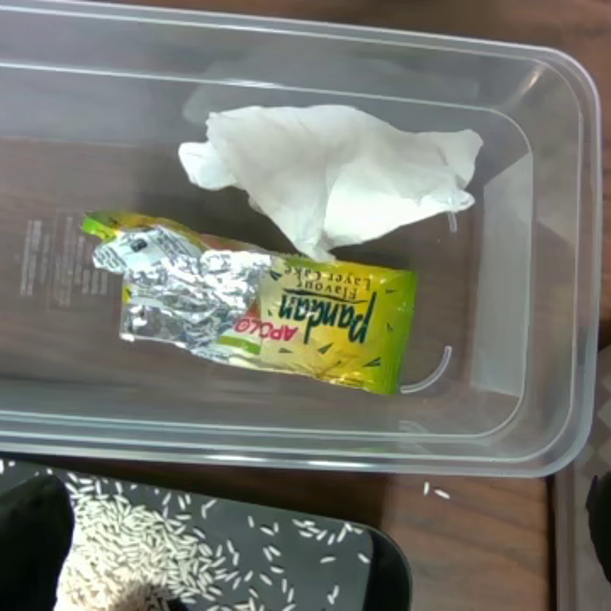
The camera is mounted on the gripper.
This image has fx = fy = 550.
Robot: what's my move to the white tissue in my own frame, on all axes, in centimeters? No need to be exact.
1 to the right, then 2 up, then 14 forward
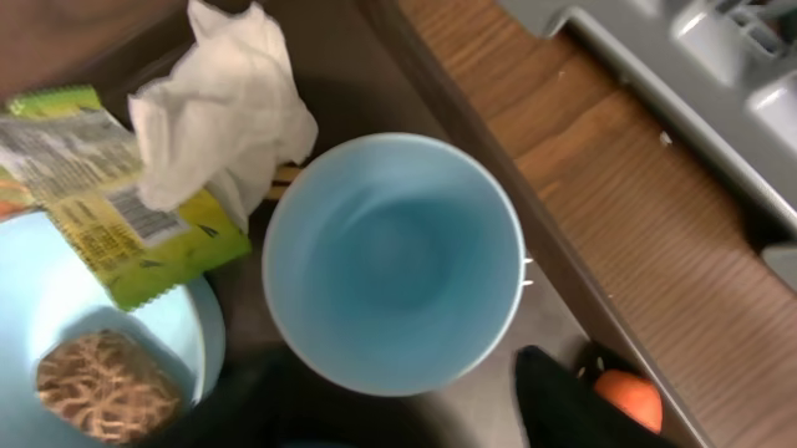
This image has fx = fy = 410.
Robot: what's my move to the light-blue cup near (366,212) in my own frame, on all axes, in centimeters? No need to be exact.
1 to the left, then 1 up, then 7 forward
